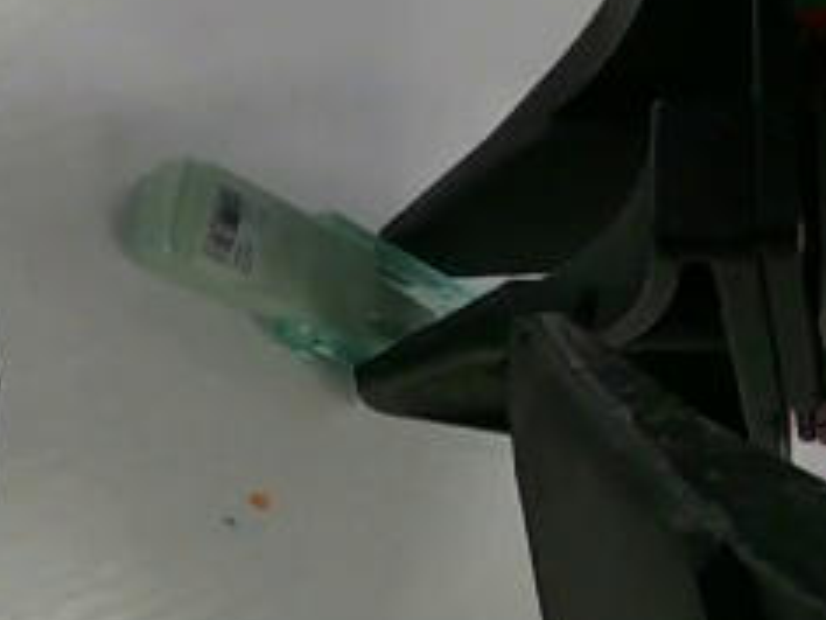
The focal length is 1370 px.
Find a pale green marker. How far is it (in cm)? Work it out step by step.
Location: (334, 292)
Edges: (259, 324), (320, 213)
Size in pixels = √((320 − 259)² + (324 − 213)²) = 127 px
Actual size ≈ 2.3 cm
Distance from the camera = focal length × actual size ÷ size in pixels = 1370 × 2.3 ÷ 127 = 24.8 cm
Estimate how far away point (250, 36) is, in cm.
26.0
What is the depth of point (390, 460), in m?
0.271
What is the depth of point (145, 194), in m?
0.238
